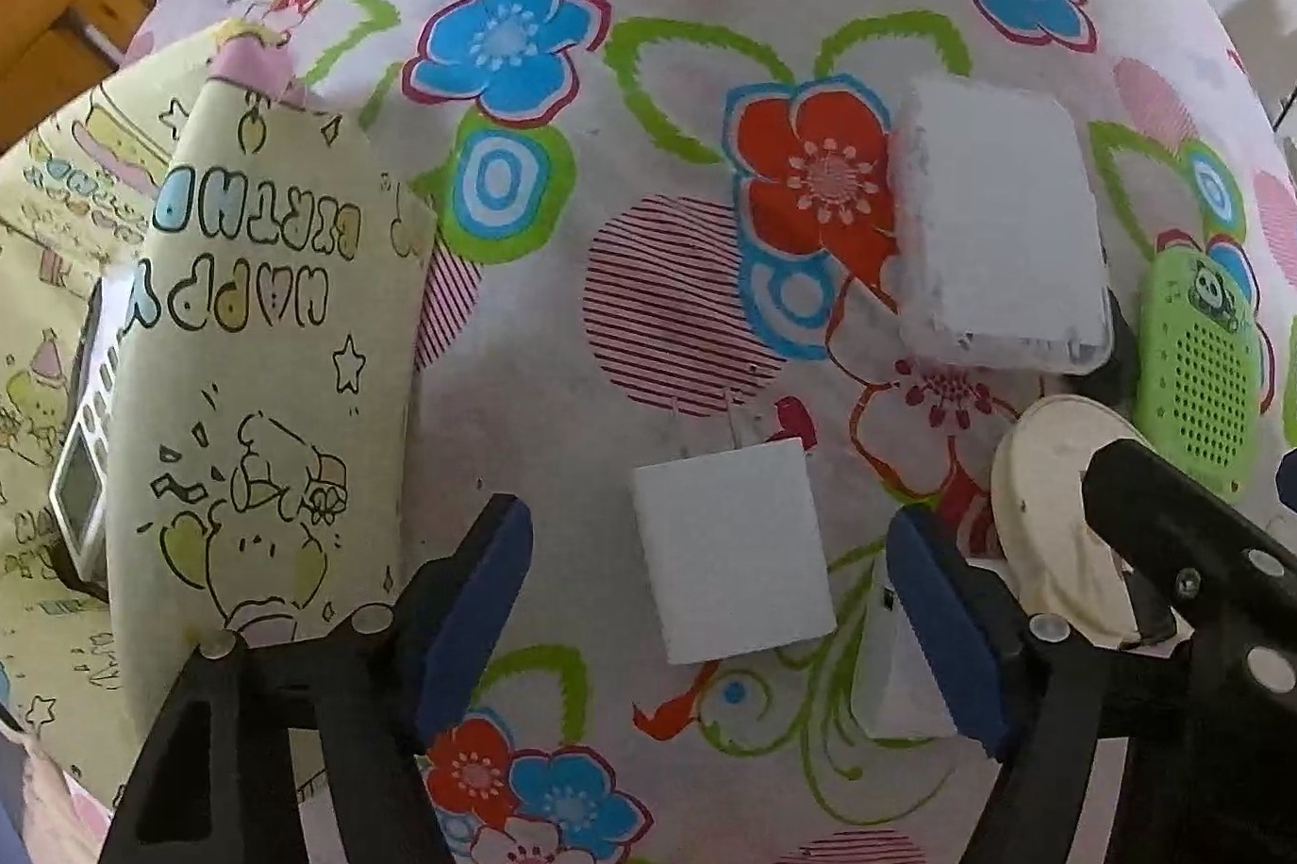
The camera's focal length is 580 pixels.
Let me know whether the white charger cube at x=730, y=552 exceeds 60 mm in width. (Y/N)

N

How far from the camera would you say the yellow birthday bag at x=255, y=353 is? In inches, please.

3.2

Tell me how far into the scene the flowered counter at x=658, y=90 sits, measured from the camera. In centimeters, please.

17.3

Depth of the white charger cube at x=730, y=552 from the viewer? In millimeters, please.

119

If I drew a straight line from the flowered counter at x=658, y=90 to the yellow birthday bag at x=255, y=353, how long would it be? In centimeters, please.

14.1

